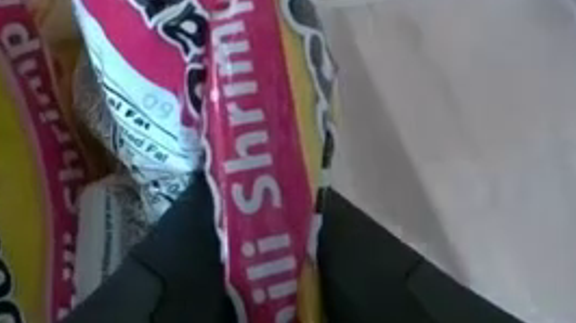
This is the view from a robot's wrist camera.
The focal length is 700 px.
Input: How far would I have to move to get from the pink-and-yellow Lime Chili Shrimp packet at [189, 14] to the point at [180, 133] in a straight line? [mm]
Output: It's about 16mm.
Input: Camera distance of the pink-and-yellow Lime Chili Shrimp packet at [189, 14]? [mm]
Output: About 82mm from the camera.
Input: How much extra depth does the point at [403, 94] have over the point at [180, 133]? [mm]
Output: Around 117mm deeper.
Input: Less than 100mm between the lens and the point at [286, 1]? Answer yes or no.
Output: yes
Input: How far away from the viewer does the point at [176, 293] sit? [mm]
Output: About 67mm from the camera.
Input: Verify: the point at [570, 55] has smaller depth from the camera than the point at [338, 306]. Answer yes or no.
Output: no
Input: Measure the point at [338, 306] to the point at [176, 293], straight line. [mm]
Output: I'd say 16mm.
